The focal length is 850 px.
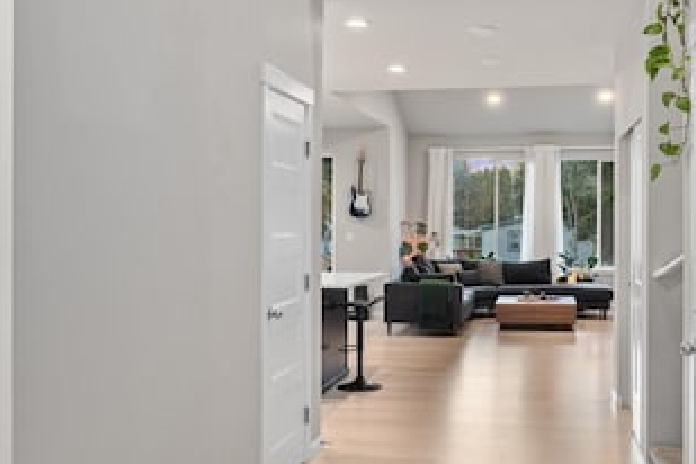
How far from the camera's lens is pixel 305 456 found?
466 cm

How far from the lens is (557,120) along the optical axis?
40.1ft

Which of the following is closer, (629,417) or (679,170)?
(679,170)

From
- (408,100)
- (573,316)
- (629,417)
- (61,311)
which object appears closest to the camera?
(61,311)

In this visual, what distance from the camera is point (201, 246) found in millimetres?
3292

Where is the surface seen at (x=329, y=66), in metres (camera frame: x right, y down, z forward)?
(-0.15, -1.48, 7.55)

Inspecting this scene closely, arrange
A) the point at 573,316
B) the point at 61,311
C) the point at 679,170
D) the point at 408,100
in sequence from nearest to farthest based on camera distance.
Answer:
the point at 61,311 → the point at 679,170 → the point at 573,316 → the point at 408,100

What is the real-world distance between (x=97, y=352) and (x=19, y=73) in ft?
2.84

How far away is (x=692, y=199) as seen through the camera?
290cm

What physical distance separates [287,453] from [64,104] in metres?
2.53

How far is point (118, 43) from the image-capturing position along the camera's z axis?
2.65 meters

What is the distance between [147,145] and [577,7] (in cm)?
328

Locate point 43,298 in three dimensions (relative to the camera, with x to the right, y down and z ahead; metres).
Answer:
(-0.78, 0.17, 2.29)

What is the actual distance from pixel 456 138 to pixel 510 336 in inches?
174

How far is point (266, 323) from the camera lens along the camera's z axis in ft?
13.2

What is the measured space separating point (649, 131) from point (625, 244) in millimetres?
1833

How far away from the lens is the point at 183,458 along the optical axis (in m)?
3.16

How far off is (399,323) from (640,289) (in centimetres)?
548

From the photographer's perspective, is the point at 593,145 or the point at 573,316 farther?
the point at 593,145

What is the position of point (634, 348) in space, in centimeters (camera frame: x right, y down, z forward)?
(184, 74, 542)

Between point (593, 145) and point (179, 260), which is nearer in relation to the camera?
point (179, 260)

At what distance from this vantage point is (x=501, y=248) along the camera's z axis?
43.7 feet

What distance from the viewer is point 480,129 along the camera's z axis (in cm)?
1282
